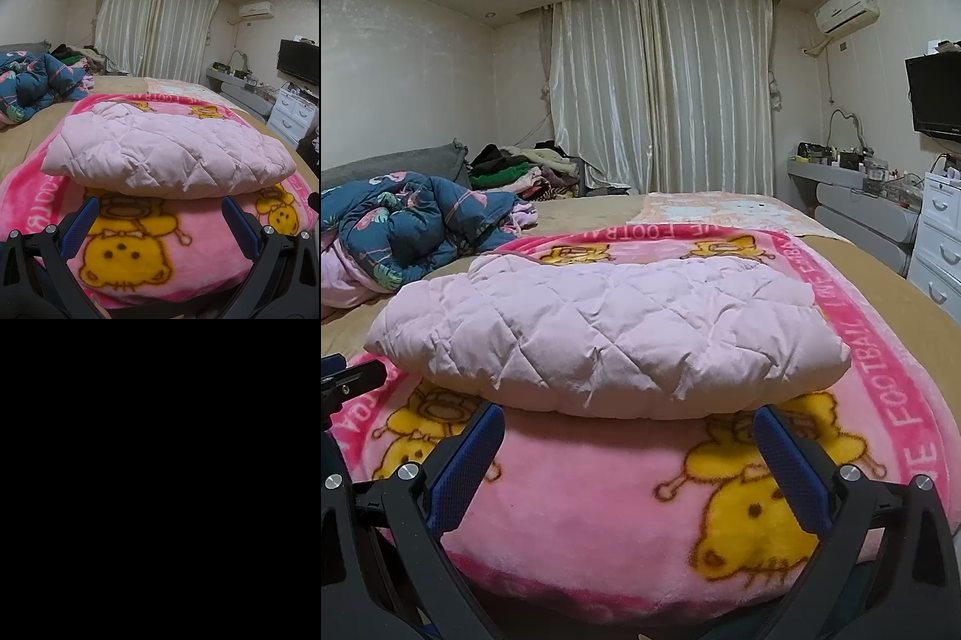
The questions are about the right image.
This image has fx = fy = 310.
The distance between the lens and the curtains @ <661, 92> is 222.4 cm.
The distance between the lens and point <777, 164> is 253.3 cm.
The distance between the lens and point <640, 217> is 117.8 cm.
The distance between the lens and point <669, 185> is 269.6 cm.
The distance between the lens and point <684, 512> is 21.4 cm.
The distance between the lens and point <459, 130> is 195.1 cm.
